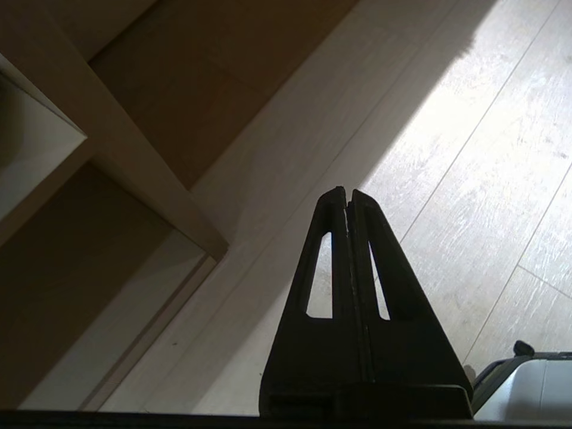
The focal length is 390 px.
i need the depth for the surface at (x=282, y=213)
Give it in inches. Approximately 29.3 inches.
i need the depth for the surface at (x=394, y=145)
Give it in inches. Approximately 30.5 inches.
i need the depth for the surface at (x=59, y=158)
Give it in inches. Approximately 12.4 inches.
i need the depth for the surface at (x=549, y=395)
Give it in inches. Approximately 15.1 inches.
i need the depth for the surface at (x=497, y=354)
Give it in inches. Approximately 24.6 inches.
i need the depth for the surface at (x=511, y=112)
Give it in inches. Approximately 30.6 inches.
